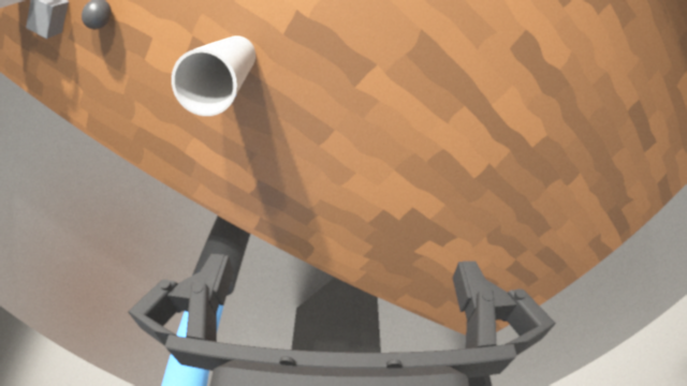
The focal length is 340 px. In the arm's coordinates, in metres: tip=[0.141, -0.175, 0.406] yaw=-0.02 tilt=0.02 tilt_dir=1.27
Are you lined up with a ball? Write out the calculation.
Ball: pixel (96, 14)
Going straight down, the gripper lands at: (346, 66)
Gap right in the image ≈ -0.314 m
Gap up in the image ≈ 0.103 m
Image right, in the arm's axes = (cos(yaw), sin(yaw)) = (cos(-0.02), sin(-0.02)) = (1.000, -0.020)
Image up, in the arm's axes = (-sin(yaw), cos(yaw)) = (0.020, 1.000)
Move = gap right × image right + gap up × image up = -0.314 × (1.000, -0.020) + 0.103 × (0.020, 1.000) = (-0.312, 0.109) m
New position = tip + move = (0.141, -0.175) + (-0.312, 0.109) = (-0.171, -0.066) m
Length of the move = √((-0.312)² + 0.109²) = 0.330 m
Lined up (within 0.02 m)? 0.330 ≥ 0.02, so no
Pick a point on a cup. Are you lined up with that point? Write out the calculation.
Cup: pixel (212, 76)
Going straight down, the gripper lands at: (346, 66)
Gap right in the image ≈ -0.156 m
Gap up in the image ≈ 0.002 m
Image right, in the arm's axes = (cos(yaw), sin(yaw)) = (cos(-0.02), sin(-0.02)) = (1.000, -0.020)
Image up, in the arm's axes = (-sin(yaw), cos(yaw)) = (0.020, 1.000)
Move = gap right × image right + gap up × image up = -0.156 × (1.000, -0.020) + 0.002 × (0.020, 1.000) = (-0.156, 0.005) m
New position = tip + move = (0.141, -0.175) + (-0.156, 0.005) = (-0.015, -0.170) m
Length of the move = √((-0.156)² + 0.005²) = 0.156 m
Lined up (within 0.02 m)? 0.156 ≥ 0.02, so no
